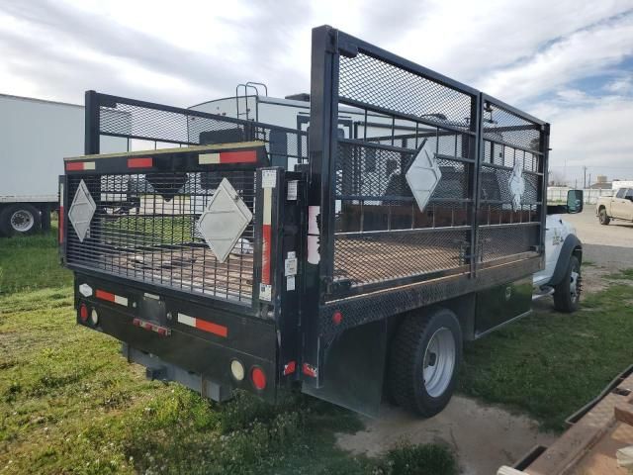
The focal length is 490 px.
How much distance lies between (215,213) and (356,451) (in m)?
1.75

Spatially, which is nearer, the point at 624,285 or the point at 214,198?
the point at 214,198

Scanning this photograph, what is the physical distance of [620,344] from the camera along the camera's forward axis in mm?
5195

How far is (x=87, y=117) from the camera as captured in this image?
12.4 ft

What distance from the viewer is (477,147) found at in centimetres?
360

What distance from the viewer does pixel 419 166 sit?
3027 millimetres

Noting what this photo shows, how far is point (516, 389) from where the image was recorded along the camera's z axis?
400 centimetres

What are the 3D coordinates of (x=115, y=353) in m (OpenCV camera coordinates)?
(-1.91, 1.10, 4.68)

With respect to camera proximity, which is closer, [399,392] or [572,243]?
[399,392]

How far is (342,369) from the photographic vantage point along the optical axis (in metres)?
2.78

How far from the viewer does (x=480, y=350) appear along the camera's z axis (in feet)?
16.3

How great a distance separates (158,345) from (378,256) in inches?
58.2

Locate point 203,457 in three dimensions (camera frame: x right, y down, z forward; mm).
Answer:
(-663, 1288, 2883)

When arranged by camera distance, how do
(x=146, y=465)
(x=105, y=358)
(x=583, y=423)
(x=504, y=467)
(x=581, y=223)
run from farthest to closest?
(x=581, y=223) → (x=105, y=358) → (x=146, y=465) → (x=583, y=423) → (x=504, y=467)

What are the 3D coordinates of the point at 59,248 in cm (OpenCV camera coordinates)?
(-190, 8, 364)

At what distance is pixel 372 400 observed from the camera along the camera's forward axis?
2.92 metres

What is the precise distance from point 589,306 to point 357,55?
608 cm

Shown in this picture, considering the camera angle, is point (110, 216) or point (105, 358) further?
point (105, 358)

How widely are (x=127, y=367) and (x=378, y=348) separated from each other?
2.50 meters

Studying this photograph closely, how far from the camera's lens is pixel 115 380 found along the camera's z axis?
4055 mm

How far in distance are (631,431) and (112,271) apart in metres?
3.05

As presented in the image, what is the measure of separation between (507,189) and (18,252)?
10.3 metres

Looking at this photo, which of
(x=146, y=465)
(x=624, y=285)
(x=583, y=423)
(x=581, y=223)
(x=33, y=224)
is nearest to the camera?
(x=583, y=423)
